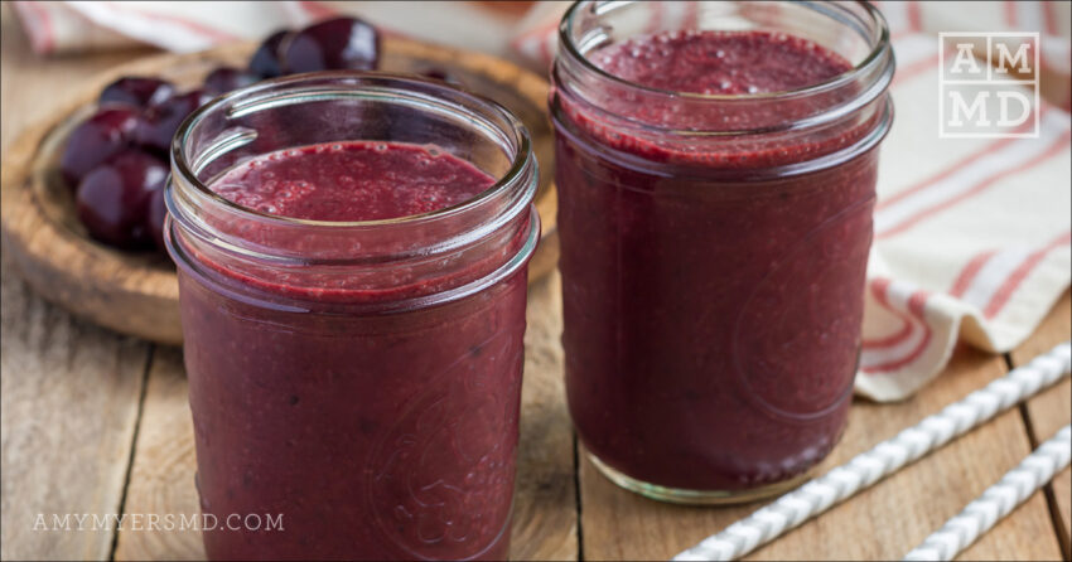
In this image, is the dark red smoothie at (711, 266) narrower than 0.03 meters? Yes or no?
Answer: No.
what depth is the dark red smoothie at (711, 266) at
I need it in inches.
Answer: 17.2 inches.
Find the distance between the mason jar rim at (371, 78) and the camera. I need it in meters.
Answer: 0.428 meters.
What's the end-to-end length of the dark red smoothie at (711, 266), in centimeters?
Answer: 9.5 centimeters.
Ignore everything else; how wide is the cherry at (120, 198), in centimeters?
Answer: 2.4 centimeters.
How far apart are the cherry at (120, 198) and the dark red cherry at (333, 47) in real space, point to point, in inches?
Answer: 2.9 inches.
